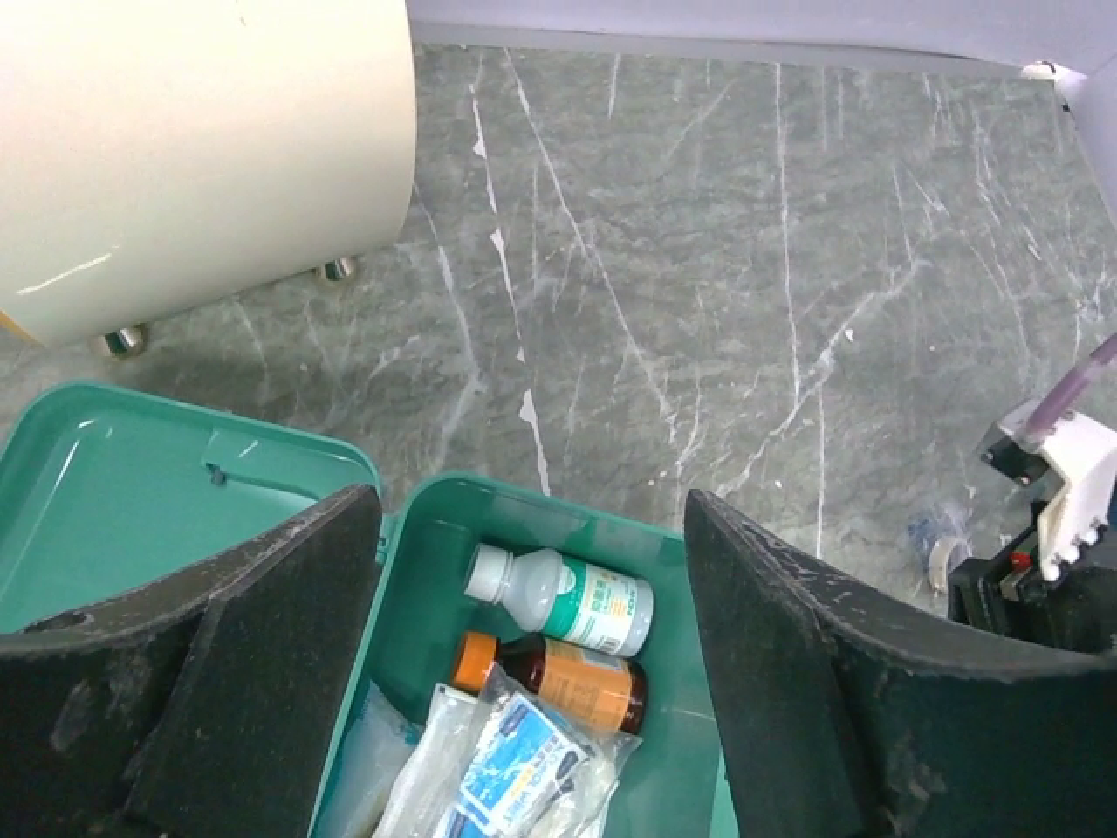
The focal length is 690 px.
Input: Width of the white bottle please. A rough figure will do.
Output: 42 mm.
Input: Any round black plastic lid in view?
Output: Nope.
